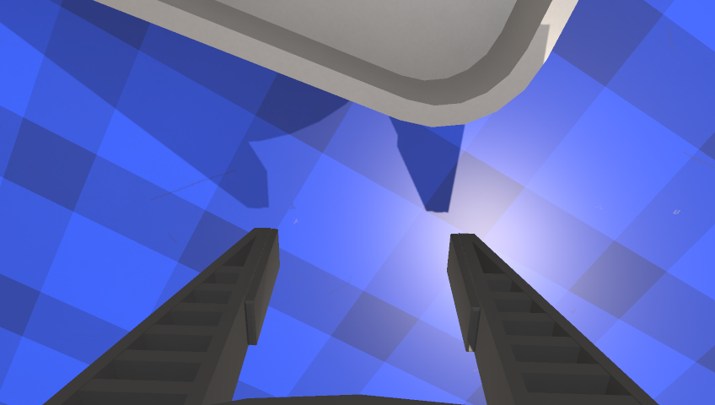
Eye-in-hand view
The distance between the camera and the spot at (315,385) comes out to 16.7 centimeters.
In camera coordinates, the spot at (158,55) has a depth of 12.5 centimeters.
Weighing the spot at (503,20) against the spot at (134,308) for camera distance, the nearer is the spot at (503,20).
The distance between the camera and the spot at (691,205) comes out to 13.9 centimeters.
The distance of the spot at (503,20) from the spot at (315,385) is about 11.7 centimeters.
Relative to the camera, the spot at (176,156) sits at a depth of 13.6 centimeters.
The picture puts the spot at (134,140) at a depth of 13.4 centimeters.
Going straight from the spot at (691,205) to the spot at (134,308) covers 15.4 centimeters.
